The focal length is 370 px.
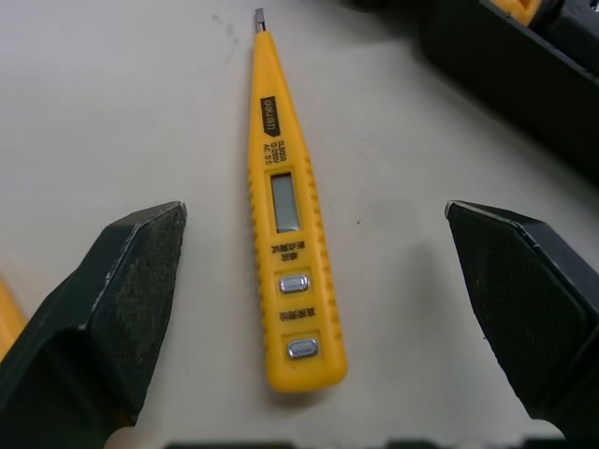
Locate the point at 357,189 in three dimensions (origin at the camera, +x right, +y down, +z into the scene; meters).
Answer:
(0.018, -0.010, 0.113)

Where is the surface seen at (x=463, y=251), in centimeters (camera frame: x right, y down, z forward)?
(4.0, 0.7, 8.8)

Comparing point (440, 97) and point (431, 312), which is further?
point (440, 97)

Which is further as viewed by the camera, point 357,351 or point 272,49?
point 272,49

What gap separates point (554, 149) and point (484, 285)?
0.08 meters

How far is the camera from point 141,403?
6.8cm

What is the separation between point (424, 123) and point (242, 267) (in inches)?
3.15

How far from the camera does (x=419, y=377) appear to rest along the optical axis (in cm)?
9.2

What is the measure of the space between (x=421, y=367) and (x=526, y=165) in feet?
0.27

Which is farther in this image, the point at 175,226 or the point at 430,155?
the point at 430,155

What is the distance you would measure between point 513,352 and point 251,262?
6.4cm

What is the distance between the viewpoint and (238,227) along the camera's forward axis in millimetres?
104

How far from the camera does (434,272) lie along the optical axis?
0.10 metres

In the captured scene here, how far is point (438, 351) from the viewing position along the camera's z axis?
9.5 centimetres

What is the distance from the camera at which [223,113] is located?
11.8cm

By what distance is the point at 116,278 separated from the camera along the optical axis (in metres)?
0.06

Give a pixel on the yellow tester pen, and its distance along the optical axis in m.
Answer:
(285, 215), 0.098 m

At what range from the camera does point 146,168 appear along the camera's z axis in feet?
0.36
